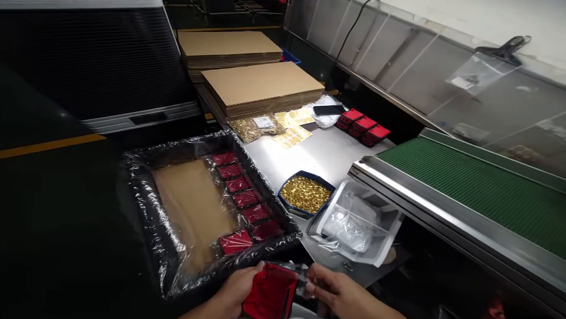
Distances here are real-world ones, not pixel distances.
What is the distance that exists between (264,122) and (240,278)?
69.8cm

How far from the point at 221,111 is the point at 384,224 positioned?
0.841 metres

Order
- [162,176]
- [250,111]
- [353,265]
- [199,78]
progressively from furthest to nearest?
[199,78] → [250,111] → [162,176] → [353,265]

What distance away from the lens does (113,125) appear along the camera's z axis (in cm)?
103.6

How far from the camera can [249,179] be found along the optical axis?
0.672 metres

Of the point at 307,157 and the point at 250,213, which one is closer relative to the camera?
the point at 250,213

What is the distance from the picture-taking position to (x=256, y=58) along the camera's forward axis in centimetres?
101.2

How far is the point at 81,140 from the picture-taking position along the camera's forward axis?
1.173 meters

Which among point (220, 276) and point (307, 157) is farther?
point (307, 157)

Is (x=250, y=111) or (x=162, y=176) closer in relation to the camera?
(x=162, y=176)

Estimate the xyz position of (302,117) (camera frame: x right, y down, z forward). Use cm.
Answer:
(9.1, -26.6, 91.8)

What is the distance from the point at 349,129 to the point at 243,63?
74.3 cm

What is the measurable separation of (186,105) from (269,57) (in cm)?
58.9

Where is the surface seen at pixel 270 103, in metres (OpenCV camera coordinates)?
(-0.056, -0.339, 0.863)

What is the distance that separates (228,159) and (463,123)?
873 millimetres

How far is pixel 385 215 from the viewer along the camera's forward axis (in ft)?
2.230

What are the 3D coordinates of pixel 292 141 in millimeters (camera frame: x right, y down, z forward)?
(41, -107, 870)

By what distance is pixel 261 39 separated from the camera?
1054 millimetres

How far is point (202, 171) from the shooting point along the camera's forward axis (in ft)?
2.504

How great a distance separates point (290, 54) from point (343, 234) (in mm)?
1297

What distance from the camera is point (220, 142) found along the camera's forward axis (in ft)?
2.406

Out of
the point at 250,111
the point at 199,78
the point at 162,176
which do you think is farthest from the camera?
the point at 199,78

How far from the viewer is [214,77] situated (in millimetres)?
5094
